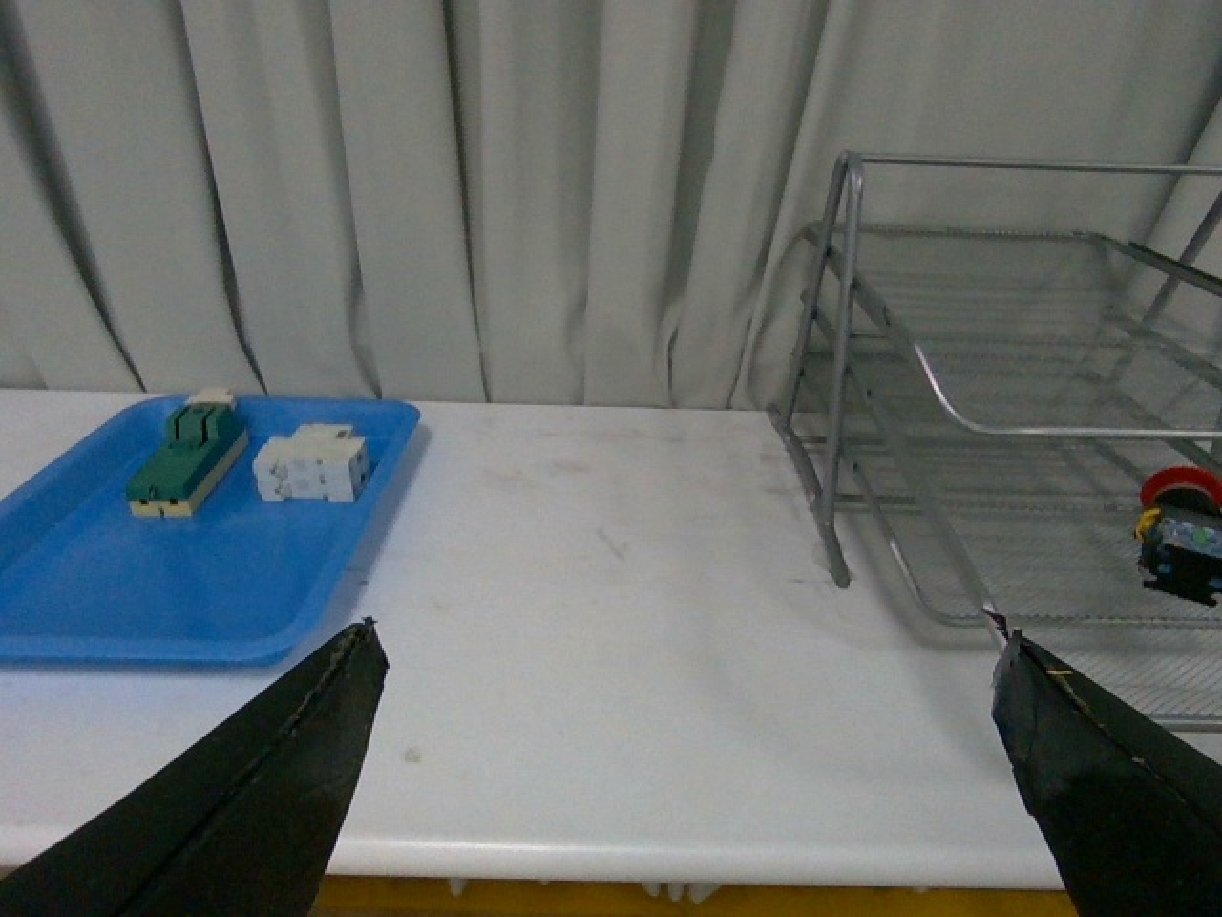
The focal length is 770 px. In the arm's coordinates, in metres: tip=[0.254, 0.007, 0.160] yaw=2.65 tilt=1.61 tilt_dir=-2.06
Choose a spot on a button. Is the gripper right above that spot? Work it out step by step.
Button: at (1180, 528)
Spot straight below the gripper: below the image
Gap right in the image ≈ 0.272 m
Gap up in the image ≈ 0.229 m
Image right, in the arm's axes = (cos(yaw), sin(yaw)) = (cos(2.65), sin(2.65)) = (-0.882, 0.472)
Image up, in the arm's axes = (-sin(yaw), cos(yaw)) = (-0.472, -0.882)
Move = gap right × image right + gap up × image up = 0.272 × (-0.882, 0.472) + 0.229 × (-0.472, -0.882) = (-0.348, -0.074) m
Goal = tip + move = (0.254, 0.007) + (-0.348, -0.074) = (-0.094, -0.067) m
Length of the move = √((-0.348)² + (-0.074)²) = 0.356 m
Lined up (within 0.02 m)? 0.356 ≥ 0.02, so no
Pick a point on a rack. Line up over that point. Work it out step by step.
Rack: at (841, 381)
Spot straight below the gripper: below the image
Gap right in the image ≈ 0.153 m
Gap up in the image ≈ 0.402 m
Image right, in the arm's axes = (cos(yaw), sin(yaw)) = (cos(2.65), sin(2.65)) = (-0.882, 0.472)
Image up, in the arm's axes = (-sin(yaw), cos(yaw)) = (-0.472, -0.882)
Move = gap right × image right + gap up × image up = 0.153 × (-0.882, 0.472) + 0.402 × (-0.472, -0.882) = (-0.325, -0.282) m
Goal = tip + move = (0.254, 0.007) + (-0.325, -0.282) = (-0.071, -0.275) m
Length of the move = √((-0.325)² + (-0.282)²) = 0.430 m
Lined up before moving (within 0.02 m)? 0.430 ≥ 0.02, so no
